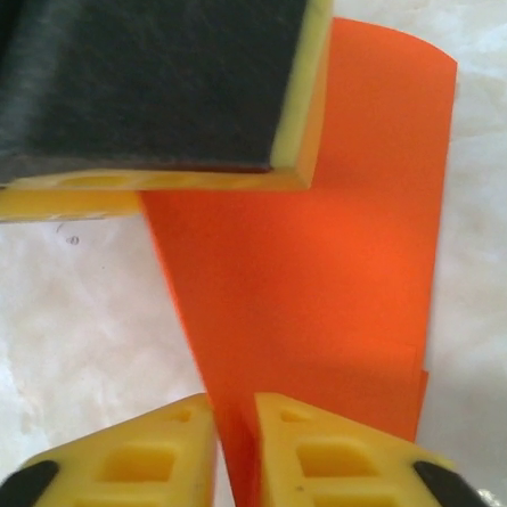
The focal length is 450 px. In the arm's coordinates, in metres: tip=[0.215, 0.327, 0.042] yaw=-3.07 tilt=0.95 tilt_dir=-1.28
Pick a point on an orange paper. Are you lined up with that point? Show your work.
Orange paper: at (326, 286)
Where the gripper would land, going straight down: (238, 414)
Error right in the picture ≈ 0.019 m
Error up in the picture ≈ 0.037 m
Picture right, in the arm's axes = (cos(yaw), sin(yaw)) = (cos(-3.07), sin(-3.07)) = (-0.997, -0.072)
Picture up, in the arm's axes = (-sin(yaw), cos(yaw)) = (0.072, -0.997)
Move = error right · picture right + error up · picture up = 0.019 · (-0.997, -0.072) + 0.037 · (0.072, -0.997) = (-0.016, -0.038) m
Target = tip + move = (0.215, 0.327) + (-0.016, -0.038) = (0.199, 0.289) m
Distance to move = √((-0.016)² + (-0.038)²) = 0.041 m
Lined up (within 0.02 m)? 0.041 ≥ 0.02, so no
